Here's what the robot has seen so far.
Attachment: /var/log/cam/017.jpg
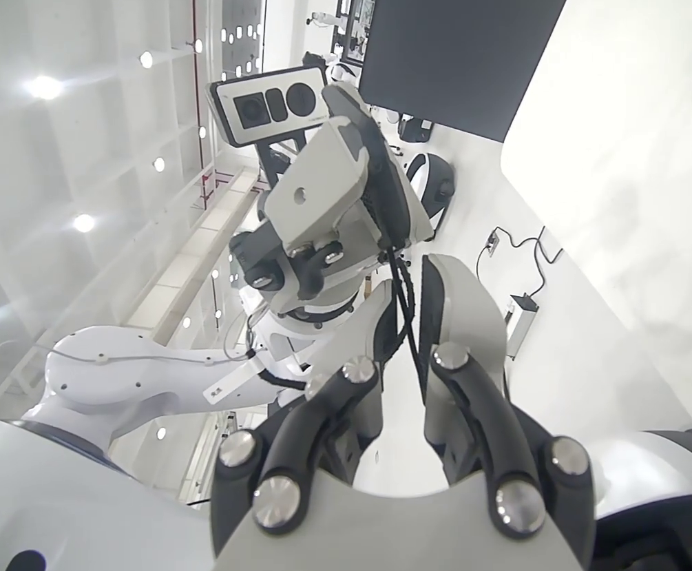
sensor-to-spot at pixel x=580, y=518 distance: 5.3 cm
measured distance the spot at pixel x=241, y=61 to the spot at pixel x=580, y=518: 630.4 cm
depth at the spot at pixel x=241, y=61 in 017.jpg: 504.7 cm
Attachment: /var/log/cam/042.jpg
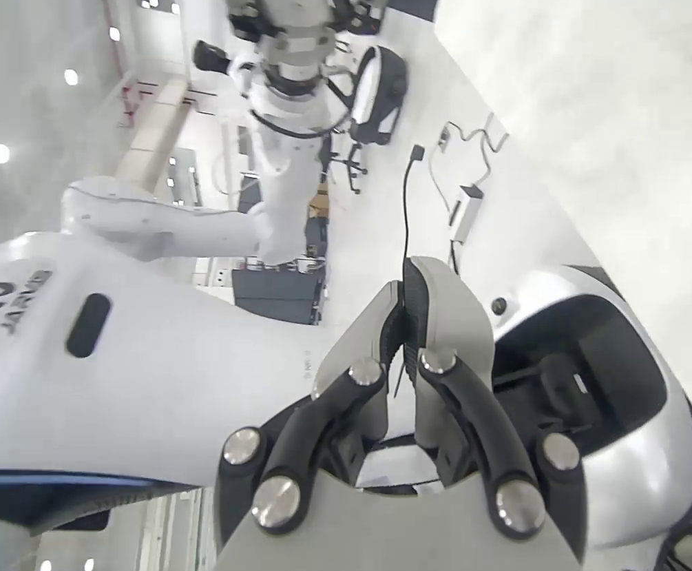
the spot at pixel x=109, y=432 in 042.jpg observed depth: 30.2 cm
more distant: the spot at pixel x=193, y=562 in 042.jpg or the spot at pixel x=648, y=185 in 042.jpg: the spot at pixel x=193, y=562 in 042.jpg
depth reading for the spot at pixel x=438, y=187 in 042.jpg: 183.9 cm
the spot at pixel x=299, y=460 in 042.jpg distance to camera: 6.6 cm
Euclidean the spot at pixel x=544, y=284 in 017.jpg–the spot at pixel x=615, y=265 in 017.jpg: 117.4 cm
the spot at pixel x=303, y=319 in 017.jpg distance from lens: 22.1 cm
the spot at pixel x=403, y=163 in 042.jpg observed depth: 238.1 cm
